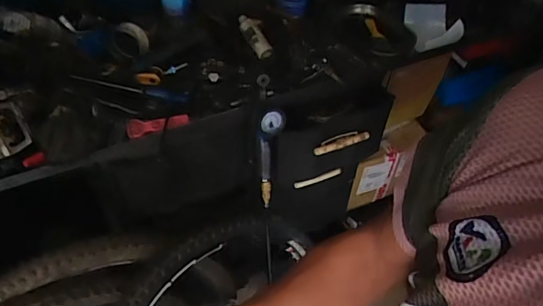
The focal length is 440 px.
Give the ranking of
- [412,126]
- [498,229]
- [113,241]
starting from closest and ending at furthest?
[498,229] < [113,241] < [412,126]

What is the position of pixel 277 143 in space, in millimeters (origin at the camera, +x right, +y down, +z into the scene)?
(11, -19, 911)

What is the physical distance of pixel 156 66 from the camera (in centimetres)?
98.1

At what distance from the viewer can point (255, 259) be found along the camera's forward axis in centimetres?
147.8

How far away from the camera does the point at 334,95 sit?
1.02m

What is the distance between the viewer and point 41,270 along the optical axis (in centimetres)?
86.6

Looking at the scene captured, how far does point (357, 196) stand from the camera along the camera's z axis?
150.1 cm

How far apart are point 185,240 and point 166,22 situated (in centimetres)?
53.8

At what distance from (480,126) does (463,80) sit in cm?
117.3

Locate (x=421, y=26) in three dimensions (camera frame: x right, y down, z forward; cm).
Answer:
(36.8, -30.9, 108.9)

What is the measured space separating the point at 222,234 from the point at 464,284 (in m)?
0.79

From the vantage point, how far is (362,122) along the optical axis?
3.309 ft

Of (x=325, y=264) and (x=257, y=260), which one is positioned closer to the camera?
(x=325, y=264)

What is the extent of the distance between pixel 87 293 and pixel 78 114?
35.8 cm

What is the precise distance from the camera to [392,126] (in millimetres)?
1380

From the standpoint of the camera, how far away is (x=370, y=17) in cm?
114.9

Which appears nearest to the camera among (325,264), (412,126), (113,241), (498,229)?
(498,229)

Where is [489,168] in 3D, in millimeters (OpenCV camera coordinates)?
(137, 9, 280)

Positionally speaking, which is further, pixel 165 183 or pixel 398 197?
pixel 165 183

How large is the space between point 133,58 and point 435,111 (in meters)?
0.94

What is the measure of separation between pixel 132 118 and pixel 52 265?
12.75 inches

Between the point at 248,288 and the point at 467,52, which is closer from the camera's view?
the point at 467,52

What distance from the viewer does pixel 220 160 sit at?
984 mm
